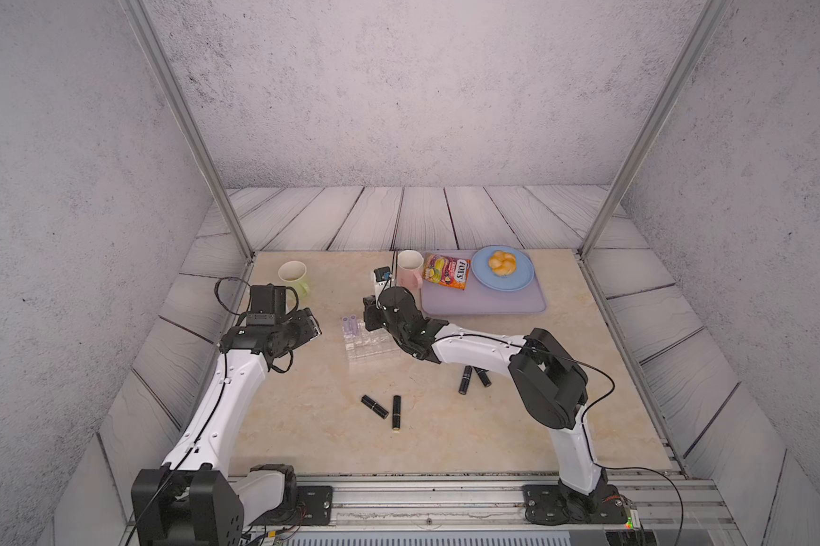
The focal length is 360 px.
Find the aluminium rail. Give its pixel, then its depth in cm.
(392, 502), 75.9 cm
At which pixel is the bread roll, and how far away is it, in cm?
(502, 263), 115.1 cm
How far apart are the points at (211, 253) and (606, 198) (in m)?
1.206
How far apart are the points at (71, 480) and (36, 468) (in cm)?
7.7
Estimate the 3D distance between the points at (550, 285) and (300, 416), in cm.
83.5
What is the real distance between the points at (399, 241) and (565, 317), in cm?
57.8
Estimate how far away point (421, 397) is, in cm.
90.6
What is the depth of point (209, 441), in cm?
42.9
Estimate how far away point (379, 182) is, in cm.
107.1
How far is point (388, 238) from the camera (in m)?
1.235
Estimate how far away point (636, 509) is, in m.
0.727
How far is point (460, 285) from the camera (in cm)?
111.2
